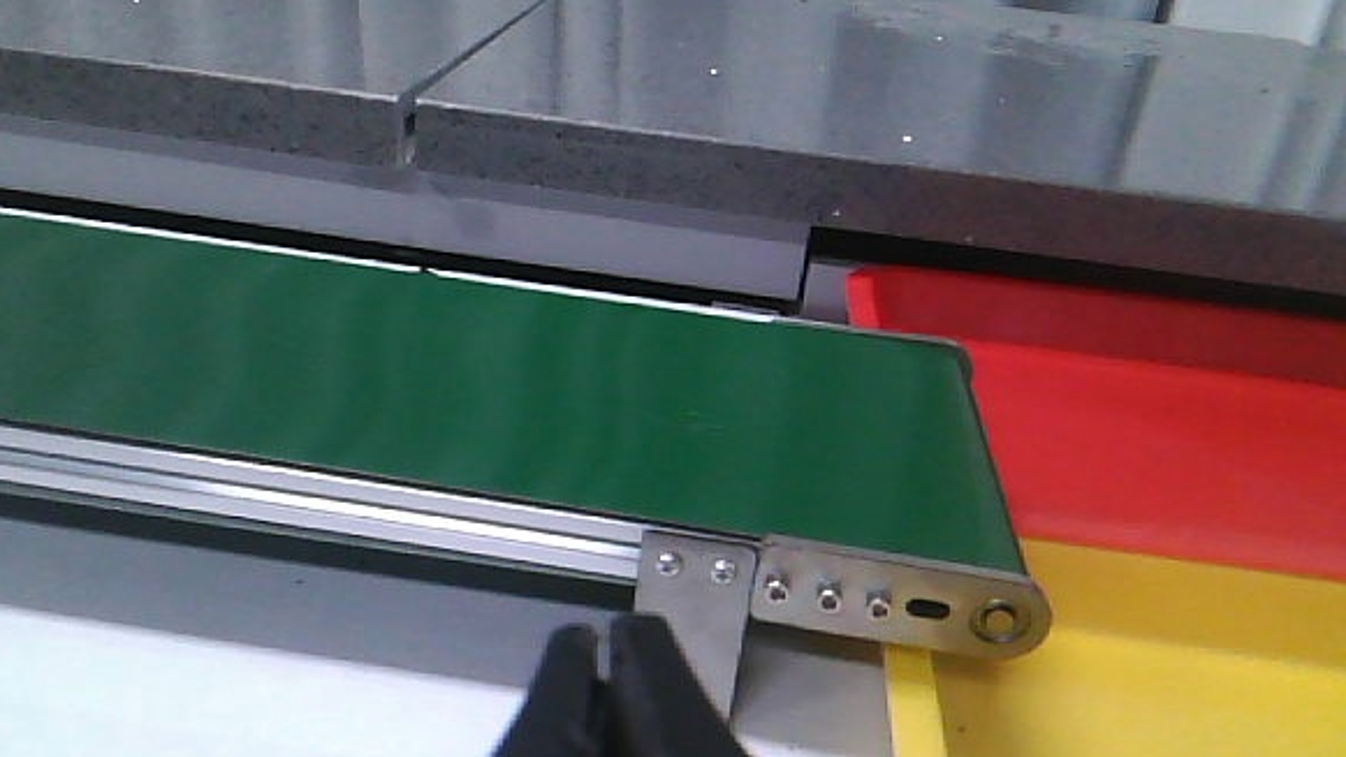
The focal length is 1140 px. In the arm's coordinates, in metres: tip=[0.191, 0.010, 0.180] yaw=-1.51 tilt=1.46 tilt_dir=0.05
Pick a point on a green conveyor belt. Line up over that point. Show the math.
Green conveyor belt: at (415, 378)
Spot straight below the gripper: below the picture
Gap right in the picture ≈ -0.061 m
Gap up in the picture ≈ 0.260 m
Picture right, in the arm's axes = (cos(yaw), sin(yaw)) = (cos(-1.51), sin(-1.51)) = (0.061, -0.998)
Picture up, in the arm's axes = (-sin(yaw), cos(yaw)) = (0.998, 0.061)
Move = gap right × picture right + gap up × picture up = -0.061 × (0.061, -0.998) + 0.260 × (0.998, 0.061) = (0.256, 0.077) m
New position = tip + move = (0.191, 0.010) + (0.256, 0.077) = (0.447, 0.087) m
Distance to move = √(0.256² + 0.077²) = 0.267 m
Lined up to begin with (within 0.02 m)? 0.267 ≥ 0.02, so no
